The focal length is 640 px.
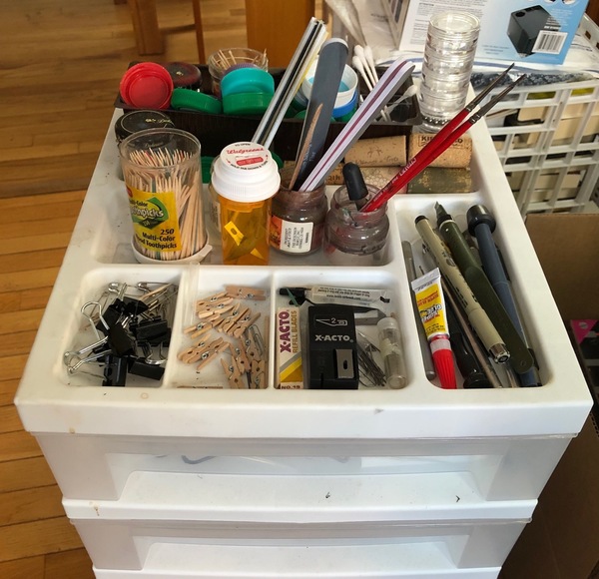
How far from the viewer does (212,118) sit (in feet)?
2.40

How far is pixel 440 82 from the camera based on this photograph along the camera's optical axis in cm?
78

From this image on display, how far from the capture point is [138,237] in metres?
0.65

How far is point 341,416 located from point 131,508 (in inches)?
10.0

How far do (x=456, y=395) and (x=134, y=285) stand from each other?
339 millimetres

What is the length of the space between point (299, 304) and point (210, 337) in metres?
0.09

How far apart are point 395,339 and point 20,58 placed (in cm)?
211

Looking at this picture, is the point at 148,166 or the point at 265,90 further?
the point at 265,90

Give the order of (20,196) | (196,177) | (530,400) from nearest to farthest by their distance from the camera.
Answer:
(530,400), (196,177), (20,196)

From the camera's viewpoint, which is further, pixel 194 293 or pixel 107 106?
pixel 107 106

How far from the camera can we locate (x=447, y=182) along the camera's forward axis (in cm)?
76

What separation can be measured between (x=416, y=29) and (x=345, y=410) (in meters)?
0.73

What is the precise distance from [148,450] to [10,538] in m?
0.62

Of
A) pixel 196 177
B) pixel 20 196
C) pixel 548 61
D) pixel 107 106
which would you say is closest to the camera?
pixel 196 177

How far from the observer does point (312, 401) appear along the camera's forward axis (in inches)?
21.2

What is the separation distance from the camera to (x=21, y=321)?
135 centimetres

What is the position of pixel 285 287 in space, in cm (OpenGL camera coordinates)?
(-1, 0, -66)

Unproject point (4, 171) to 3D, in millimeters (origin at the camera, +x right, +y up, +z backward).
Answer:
(-801, 321, -1745)

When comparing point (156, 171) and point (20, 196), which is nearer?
point (156, 171)

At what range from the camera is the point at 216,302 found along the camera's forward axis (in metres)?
0.65

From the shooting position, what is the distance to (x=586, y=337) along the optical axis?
3.70 ft

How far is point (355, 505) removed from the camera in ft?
2.09

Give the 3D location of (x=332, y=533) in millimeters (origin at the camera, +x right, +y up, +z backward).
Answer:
(36, -263, -692)
